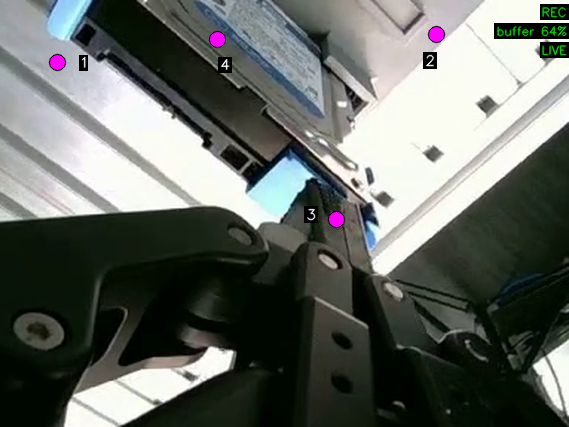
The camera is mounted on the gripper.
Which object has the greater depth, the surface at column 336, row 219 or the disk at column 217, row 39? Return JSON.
{"value": "disk at column 217, row 39"}
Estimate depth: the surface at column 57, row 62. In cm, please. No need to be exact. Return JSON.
{"value_cm": 32}
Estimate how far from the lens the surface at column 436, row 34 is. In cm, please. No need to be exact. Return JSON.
{"value_cm": 31}
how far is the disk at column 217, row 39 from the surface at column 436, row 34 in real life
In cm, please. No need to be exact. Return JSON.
{"value_cm": 16}
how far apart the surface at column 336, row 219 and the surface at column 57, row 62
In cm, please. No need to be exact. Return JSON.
{"value_cm": 24}
